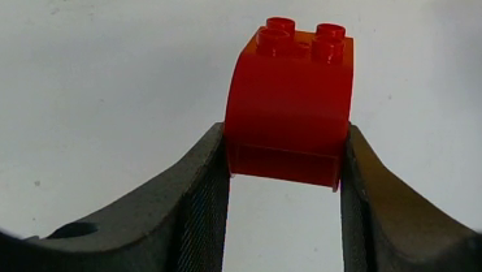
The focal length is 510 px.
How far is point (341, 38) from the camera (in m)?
0.149
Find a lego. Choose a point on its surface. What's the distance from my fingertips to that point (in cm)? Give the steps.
Where the fingertips would meet: pixel (287, 131), depth ~ 14.9 cm
Lego: pixel (290, 94), depth ~ 13.2 cm
Ahead = object depth - fingertip depth = 13.2 - 14.9 = -1.7 cm
Right of the fingertips ~ 0.1 cm
Down from the fingertips ~ -1.2 cm
Straight-line distance = sqrt(ahead**2 + right**2 + down**2) = sqrt((-1.7)**2 + 0.1**2 + (-1.2)**2) = 2.1 cm
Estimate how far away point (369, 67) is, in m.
0.495
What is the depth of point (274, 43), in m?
0.140
